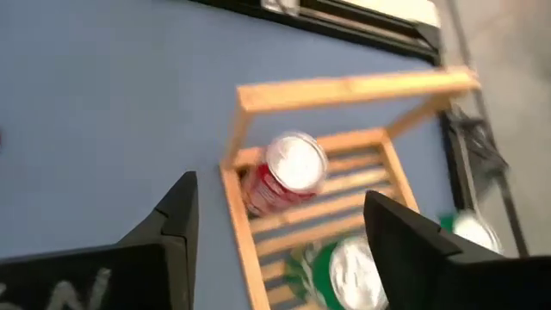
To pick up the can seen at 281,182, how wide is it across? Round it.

about 0.06m

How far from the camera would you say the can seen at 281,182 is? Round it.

about 0.24m

